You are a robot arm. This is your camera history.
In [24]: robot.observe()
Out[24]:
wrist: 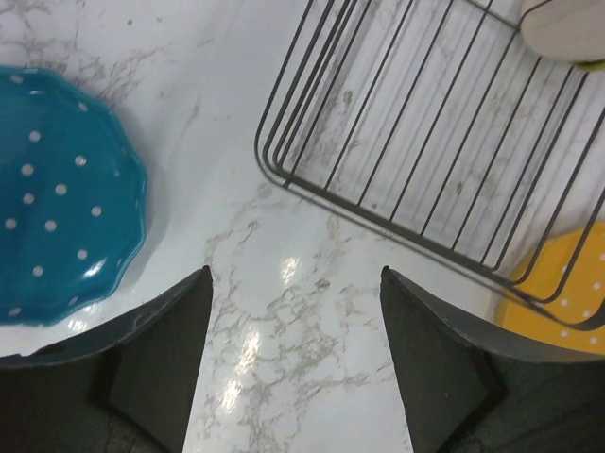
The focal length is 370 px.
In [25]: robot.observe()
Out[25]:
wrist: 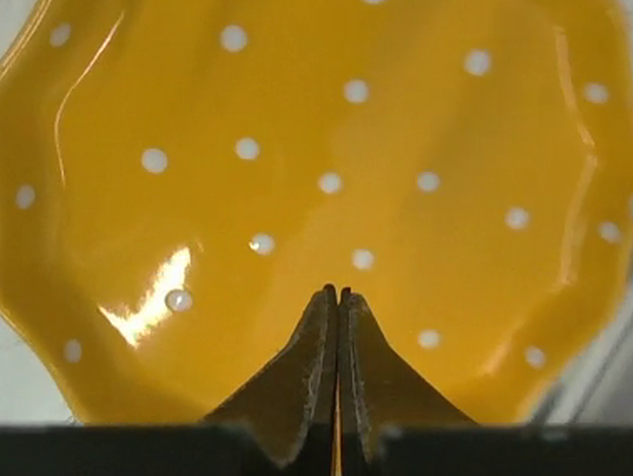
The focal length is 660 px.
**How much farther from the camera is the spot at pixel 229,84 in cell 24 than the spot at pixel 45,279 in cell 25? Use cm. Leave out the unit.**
10.6

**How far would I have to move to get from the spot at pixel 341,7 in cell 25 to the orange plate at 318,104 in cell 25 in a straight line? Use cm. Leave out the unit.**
2.8

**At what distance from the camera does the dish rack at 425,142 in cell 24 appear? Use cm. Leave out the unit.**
32.3

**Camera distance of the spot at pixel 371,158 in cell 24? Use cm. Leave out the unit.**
32.2

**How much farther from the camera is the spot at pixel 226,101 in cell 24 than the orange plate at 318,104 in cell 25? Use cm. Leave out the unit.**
11.3

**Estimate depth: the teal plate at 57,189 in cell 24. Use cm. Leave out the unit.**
28.7

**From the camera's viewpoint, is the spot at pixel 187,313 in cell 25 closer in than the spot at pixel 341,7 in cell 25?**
No

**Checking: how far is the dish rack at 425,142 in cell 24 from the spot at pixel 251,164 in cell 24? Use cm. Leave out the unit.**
15.3

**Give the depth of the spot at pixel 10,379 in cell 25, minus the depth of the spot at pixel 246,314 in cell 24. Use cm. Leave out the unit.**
-9.8

